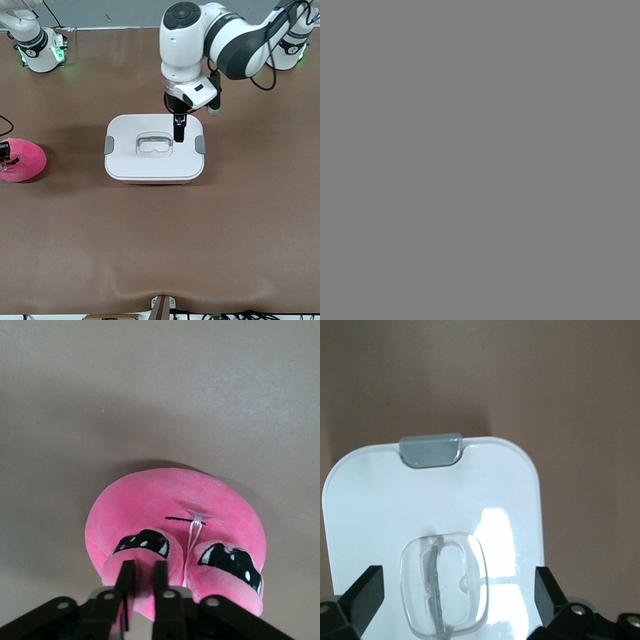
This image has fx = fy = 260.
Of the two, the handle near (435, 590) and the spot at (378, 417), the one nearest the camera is the handle near (435, 590).
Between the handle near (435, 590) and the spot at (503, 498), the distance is 12.8 cm.
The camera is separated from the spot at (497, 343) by 42.4 cm.
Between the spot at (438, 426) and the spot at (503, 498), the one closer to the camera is the spot at (503, 498).
